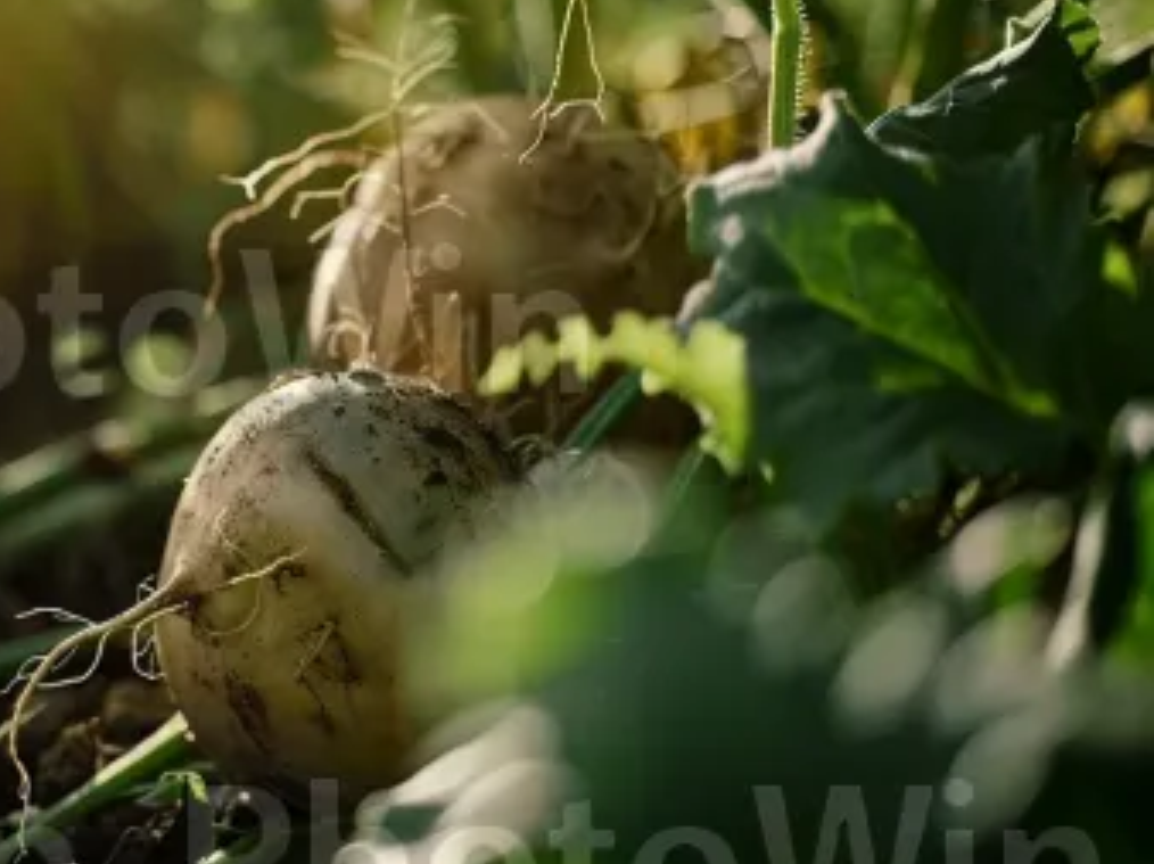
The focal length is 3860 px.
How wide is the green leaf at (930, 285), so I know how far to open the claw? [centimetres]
Around 10 cm
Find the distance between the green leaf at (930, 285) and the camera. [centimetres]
Around 72 cm
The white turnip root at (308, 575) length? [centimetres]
Around 9 cm
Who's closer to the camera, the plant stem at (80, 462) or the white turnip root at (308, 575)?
The white turnip root
